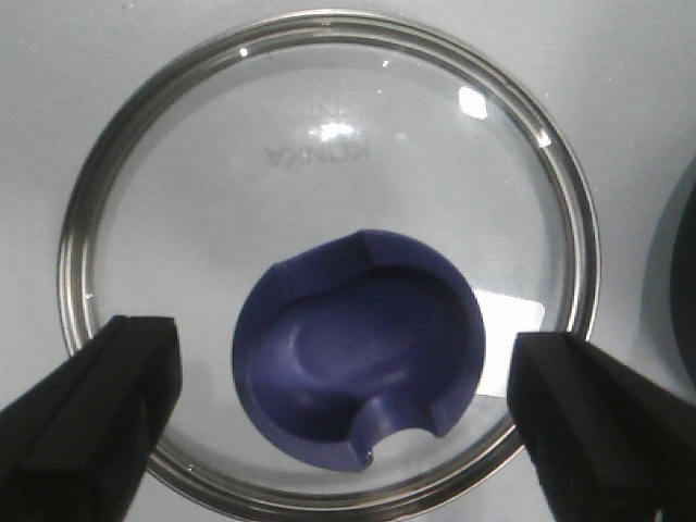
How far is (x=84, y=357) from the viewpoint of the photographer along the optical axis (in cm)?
9.2

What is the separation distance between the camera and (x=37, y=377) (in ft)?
0.604

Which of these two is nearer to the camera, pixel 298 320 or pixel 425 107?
pixel 298 320

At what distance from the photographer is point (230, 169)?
0.177 m

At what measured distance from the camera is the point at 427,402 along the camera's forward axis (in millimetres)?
135

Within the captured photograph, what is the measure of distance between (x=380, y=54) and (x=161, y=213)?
0.292 feet

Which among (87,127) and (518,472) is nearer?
(87,127)

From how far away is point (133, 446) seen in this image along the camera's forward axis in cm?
8.4

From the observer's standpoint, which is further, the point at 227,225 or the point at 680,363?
the point at 680,363

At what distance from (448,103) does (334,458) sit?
0.116 metres

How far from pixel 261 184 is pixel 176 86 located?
0.132ft

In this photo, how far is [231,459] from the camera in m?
0.195

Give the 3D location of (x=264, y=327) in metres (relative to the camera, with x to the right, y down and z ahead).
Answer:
(-0.020, 0.022, 0.130)

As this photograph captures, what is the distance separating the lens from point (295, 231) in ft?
0.598

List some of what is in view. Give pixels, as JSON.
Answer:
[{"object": "glass lid", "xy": [325, 143]}]

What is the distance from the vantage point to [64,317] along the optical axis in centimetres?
17.9

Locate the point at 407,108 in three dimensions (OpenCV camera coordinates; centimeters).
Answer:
(1.9, -4.3, 17.8)
